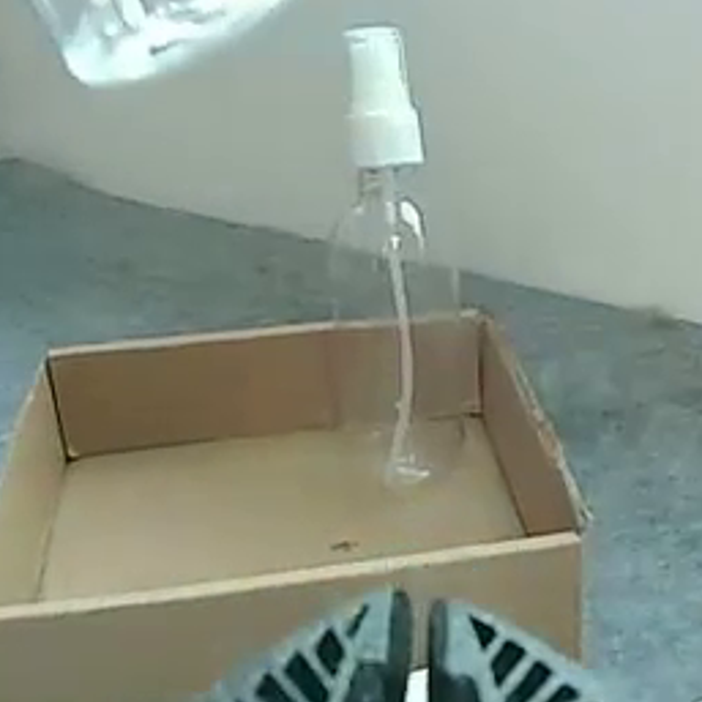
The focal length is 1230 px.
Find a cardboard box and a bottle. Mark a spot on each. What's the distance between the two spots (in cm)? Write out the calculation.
Cardboard box: at (184, 509), depth: about 39.7 cm
Bottle: at (397, 290), depth: about 37.9 cm
Difference across the image: about 9.9 cm
Depth difference = 39.7 - 37.9 = 1.8 cm
Total distance = sqrt(difference across the image^2 + depth difference^2) = sqrt(9.9^2 + 1.8^2) = 10.1 cm
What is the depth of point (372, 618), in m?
0.126
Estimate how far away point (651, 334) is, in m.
0.510
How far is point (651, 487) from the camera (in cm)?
40.5
